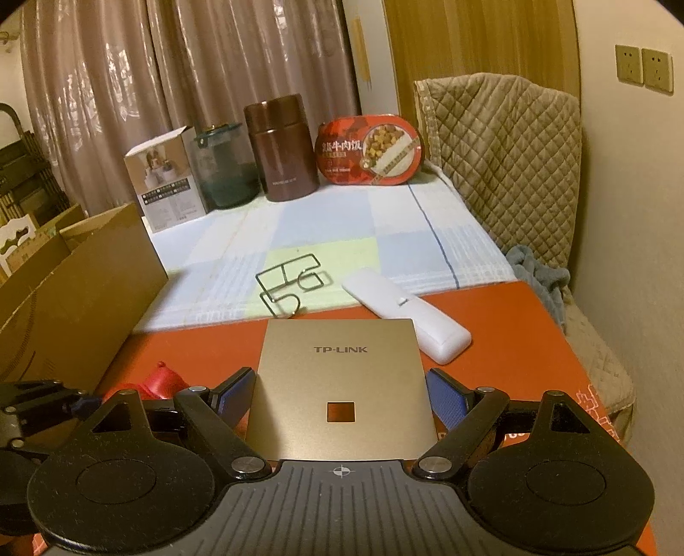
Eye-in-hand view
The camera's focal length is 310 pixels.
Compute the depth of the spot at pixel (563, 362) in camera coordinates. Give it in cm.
21.2
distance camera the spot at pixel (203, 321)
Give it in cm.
33.4
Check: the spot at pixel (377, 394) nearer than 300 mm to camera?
yes
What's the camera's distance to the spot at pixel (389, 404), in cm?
12.8
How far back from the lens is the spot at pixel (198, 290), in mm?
385
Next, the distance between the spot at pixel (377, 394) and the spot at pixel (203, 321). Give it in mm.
264
